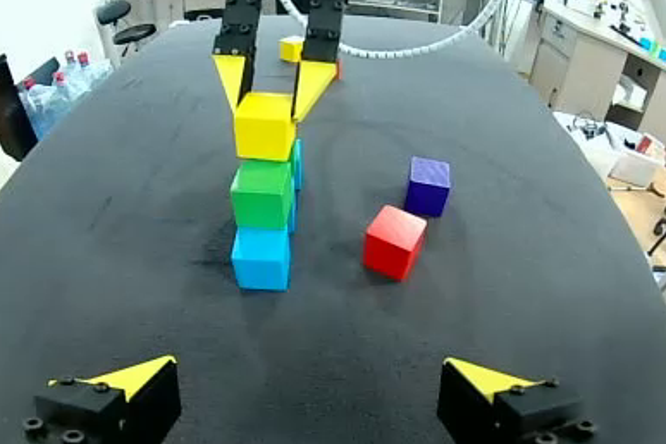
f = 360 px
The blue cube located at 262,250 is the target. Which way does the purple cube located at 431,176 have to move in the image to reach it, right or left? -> left
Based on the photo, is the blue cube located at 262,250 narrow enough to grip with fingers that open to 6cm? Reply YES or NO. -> YES
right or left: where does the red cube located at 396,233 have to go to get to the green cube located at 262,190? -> left
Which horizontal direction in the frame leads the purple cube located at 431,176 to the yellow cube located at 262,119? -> left
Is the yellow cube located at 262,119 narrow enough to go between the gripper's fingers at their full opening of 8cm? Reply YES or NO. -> YES
